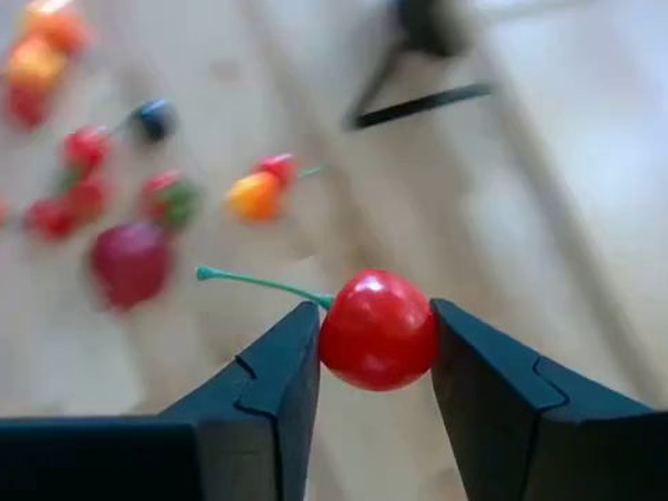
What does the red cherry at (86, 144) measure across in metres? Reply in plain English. Approximately 0.025 metres.
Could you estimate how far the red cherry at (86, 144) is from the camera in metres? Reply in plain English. Looks like 0.279 metres.
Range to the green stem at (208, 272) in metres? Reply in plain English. The depth is 0.299 metres.
